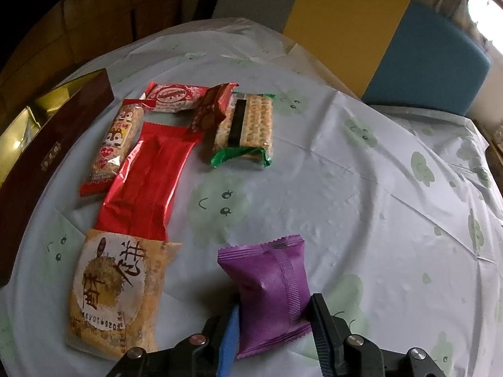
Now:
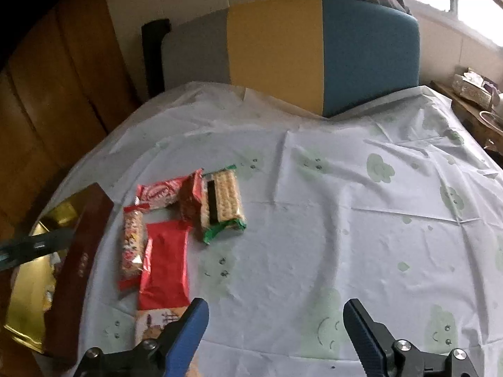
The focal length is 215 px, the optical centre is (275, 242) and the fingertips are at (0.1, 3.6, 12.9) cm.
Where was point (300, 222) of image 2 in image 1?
[335, 184]
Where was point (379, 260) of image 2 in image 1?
[407, 262]
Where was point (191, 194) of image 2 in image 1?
[214, 102]
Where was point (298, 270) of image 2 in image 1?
[322, 240]
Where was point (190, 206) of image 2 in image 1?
[208, 115]
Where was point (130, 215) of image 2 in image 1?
[129, 108]
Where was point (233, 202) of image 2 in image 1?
[264, 130]
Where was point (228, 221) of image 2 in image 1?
[252, 148]
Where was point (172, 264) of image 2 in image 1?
[159, 178]
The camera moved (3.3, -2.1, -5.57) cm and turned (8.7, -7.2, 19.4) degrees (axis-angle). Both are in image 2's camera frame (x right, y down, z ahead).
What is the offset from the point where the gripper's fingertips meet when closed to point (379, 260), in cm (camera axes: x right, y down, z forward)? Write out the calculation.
In image 1: (407, 262)
Lens distortion: too large to triangulate
Depth by eye ~ 20.1 cm
Right of the camera ~ 10.6 cm
Down from the camera ~ 1.9 cm
From the fingertips = (right, down, depth) - fingertips = (10.6, 1.9, 20.1) - (0.1, 3.6, 12.9) = (10.5, -1.7, 7.2) cm
If I closed now, would that point be between the fingertips? no
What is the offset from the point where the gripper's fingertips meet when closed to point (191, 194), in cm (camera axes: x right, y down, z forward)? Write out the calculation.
In image 1: (214, 102)
Lens distortion: too large to triangulate
Depth by eye ~ 23.2 cm
Right of the camera ~ -9.8 cm
Down from the camera ~ -5.5 cm
From the fingertips = (right, down, depth) - fingertips = (-9.8, -5.5, 23.2) - (0.1, 3.6, 12.9) = (-9.9, -9.1, 10.3) cm
If I closed now, would that point be between the fingertips? no
